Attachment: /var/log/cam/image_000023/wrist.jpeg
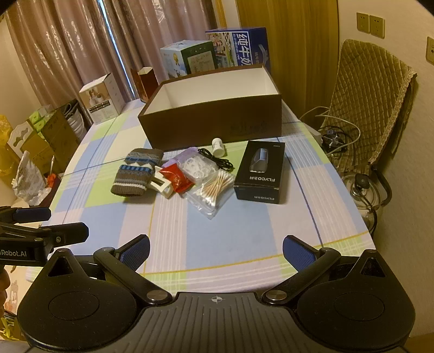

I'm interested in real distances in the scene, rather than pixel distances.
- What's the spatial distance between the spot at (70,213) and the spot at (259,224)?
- 483 mm.
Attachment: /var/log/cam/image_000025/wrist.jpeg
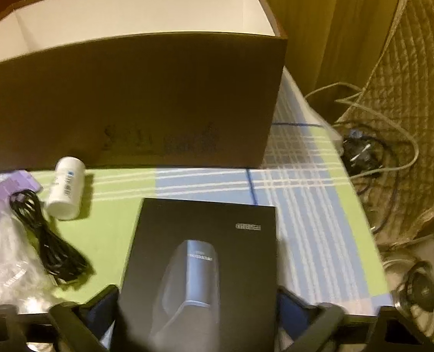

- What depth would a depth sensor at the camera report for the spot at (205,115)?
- 193 mm.
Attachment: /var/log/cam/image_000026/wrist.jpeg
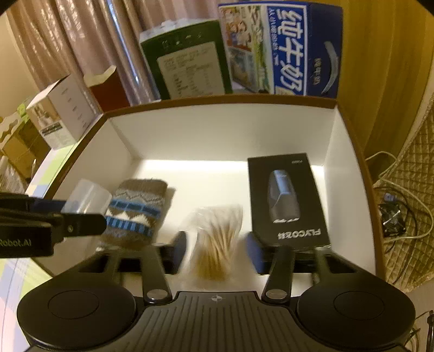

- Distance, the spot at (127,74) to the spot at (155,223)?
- 1291 mm.
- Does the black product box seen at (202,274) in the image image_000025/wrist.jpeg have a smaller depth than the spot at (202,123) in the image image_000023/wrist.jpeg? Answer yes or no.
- Yes.
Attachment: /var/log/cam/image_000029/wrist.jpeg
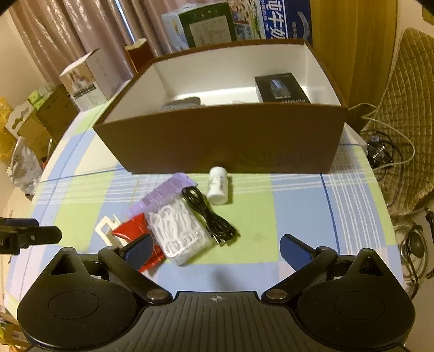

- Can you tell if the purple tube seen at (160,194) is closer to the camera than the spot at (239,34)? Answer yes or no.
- Yes.
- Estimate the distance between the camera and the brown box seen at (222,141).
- 245 mm.
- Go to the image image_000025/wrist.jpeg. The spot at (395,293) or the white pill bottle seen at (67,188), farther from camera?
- The spot at (395,293).
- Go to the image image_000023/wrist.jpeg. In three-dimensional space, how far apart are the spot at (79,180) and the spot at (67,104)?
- 1300 mm.
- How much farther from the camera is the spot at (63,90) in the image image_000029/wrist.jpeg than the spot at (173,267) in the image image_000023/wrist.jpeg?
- 713 mm.
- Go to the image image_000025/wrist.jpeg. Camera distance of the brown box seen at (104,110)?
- 186 mm.
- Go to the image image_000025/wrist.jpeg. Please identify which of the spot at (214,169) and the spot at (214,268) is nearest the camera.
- The spot at (214,268).
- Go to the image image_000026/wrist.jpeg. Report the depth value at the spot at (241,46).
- 367 mm.
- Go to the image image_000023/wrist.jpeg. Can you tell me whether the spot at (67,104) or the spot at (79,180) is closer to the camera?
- The spot at (79,180).
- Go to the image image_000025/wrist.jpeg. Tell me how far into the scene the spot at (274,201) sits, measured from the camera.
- 219 mm.
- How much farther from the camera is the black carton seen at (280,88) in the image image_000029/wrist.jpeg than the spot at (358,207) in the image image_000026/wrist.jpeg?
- 178 mm.
